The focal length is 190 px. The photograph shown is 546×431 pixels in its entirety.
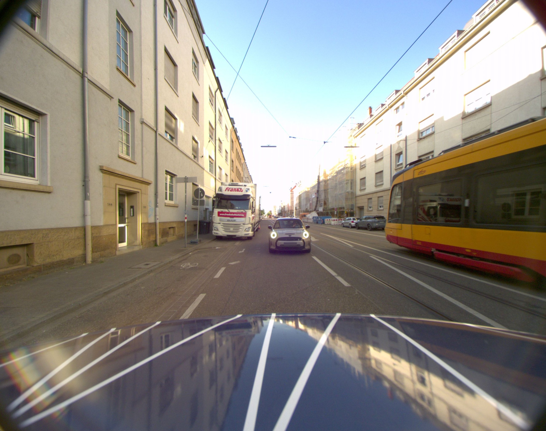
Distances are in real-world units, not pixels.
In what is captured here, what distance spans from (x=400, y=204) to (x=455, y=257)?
9.79ft

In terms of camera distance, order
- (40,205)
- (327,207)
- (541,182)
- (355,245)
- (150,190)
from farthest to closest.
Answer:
(327,207) → (355,245) → (150,190) → (541,182) → (40,205)

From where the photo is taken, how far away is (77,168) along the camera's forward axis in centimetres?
536

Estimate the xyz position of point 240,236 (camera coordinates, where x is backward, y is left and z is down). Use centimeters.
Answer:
(-1145, 199, 110)

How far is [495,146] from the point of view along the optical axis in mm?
4216

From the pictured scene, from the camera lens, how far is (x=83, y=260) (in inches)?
214

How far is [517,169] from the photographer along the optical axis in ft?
12.4

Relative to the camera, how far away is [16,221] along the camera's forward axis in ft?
13.3

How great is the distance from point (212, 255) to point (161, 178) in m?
4.91

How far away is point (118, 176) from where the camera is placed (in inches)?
263

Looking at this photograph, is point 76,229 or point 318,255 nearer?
point 76,229

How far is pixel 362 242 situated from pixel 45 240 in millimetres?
13077

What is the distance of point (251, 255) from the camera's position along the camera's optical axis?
26.3ft

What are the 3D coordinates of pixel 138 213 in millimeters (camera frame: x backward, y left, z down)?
(-7927, 5596, -164)

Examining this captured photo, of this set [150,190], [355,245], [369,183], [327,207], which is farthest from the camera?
[327,207]

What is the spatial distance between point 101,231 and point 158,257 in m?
1.92

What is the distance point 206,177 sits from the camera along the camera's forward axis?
17091mm

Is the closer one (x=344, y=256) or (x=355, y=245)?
(x=344, y=256)

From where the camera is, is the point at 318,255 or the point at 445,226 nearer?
the point at 445,226

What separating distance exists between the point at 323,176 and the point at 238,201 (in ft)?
112

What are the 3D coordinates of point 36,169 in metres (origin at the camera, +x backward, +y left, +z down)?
(-4.53, 5.60, -1.14)

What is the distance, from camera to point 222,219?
1143 centimetres

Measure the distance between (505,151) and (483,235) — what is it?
1.82 m
